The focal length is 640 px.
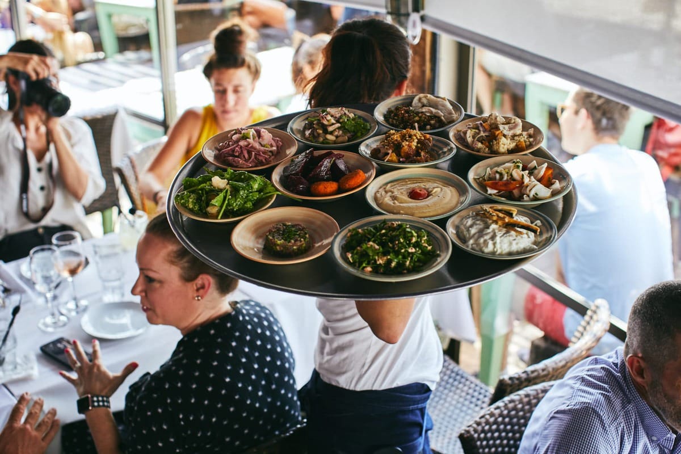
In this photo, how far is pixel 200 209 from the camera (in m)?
1.08

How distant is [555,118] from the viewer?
9.12 feet

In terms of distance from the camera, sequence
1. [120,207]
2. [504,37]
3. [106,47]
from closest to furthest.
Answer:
[504,37] < [120,207] < [106,47]

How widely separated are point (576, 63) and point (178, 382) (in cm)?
142

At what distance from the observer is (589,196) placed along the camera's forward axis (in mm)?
2709

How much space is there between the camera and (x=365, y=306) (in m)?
1.06

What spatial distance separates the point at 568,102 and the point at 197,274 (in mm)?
1744

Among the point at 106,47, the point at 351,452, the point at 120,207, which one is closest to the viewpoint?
the point at 351,452

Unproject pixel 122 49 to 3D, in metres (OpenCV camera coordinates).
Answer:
(-1.74, -1.41, 5.07)

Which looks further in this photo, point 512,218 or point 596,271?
point 596,271

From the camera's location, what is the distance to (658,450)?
5.41 ft

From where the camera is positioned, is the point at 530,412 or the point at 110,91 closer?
the point at 530,412

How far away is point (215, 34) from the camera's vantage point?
10.1ft

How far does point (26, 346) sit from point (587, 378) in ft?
5.59

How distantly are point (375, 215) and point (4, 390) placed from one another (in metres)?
1.43

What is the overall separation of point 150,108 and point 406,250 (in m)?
4.52

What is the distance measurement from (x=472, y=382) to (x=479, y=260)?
1.85 m

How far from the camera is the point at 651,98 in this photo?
1.59 metres

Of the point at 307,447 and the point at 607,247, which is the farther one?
the point at 607,247

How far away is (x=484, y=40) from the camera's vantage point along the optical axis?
6.76ft

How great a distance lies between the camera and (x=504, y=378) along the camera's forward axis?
2074 mm

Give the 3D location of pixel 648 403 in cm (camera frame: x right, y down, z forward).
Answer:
(78, 45, 160)

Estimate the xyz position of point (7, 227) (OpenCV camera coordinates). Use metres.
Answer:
(-1.64, 0.00, 3.13)
